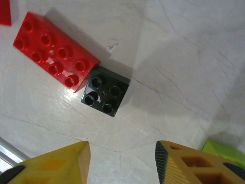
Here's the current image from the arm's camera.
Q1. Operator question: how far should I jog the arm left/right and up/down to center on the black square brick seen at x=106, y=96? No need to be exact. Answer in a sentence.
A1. Move 13 mm left and 16 mm up to align with the black square brick seen at x=106, y=96.

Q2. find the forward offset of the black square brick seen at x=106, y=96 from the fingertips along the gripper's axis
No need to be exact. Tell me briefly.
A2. Approximately 40 mm.

